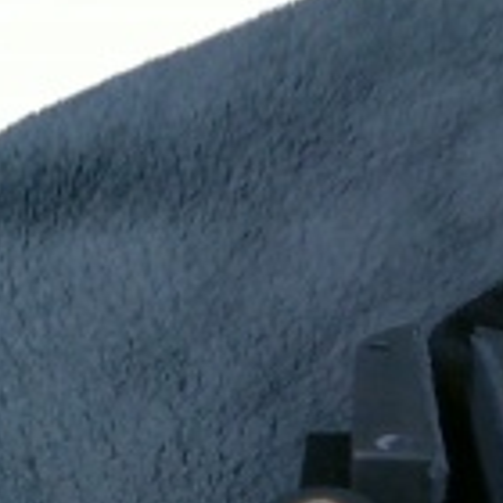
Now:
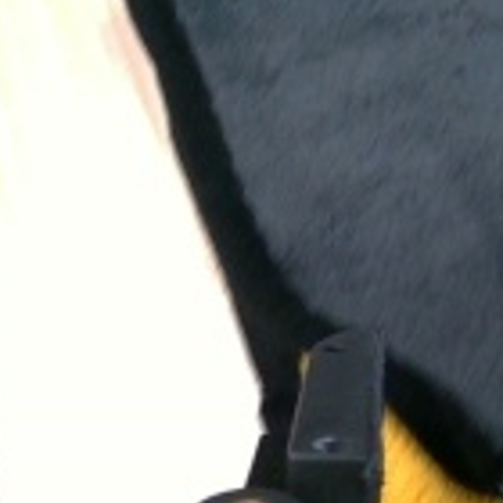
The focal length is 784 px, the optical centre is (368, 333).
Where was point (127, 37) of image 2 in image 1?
out of view
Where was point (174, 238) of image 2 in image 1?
out of view
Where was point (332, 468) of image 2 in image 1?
on the gripper
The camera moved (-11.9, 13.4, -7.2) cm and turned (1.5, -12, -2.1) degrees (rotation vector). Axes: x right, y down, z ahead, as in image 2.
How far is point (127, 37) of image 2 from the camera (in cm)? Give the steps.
Same point in image 1: out of view, so can't triangulate
Estimated depth ~ 20.9 cm
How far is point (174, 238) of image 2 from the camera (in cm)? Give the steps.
Same point in image 1: out of view, so can't triangulate
Estimated depth ~ 17.3 cm
